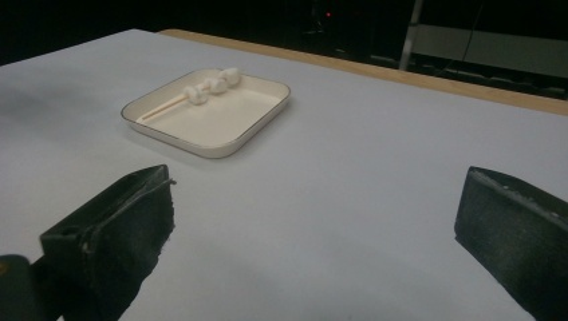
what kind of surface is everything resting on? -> A white tabletop or covering
Of the tray at pixel column 261, row 121 and pixel column 496, row 82, which one is farther from the camera? Answer in a sentence. -> Pixel column 496, row 82 lies farther out.
Between pixel column 160, row 68 and pixel column 302, row 43, which is at greater depth? Answer in a sentence. -> It would be pixel column 302, row 43.
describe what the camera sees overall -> A shallow off-white tray with a dark rim sits on a white surface, holding a thin stick with white rounded lumps on it. Two dark gripper jaws come in from the left and right edges in the foreground. The background past the table edge is mostly dark.
camera to pixel column 210, row 134 distance pls
[centimetres] Round it. Tell me briefly. -> 31 cm, roughly.
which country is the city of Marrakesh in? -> Marrakesh is in Morocco.
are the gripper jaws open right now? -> Yes, wide open
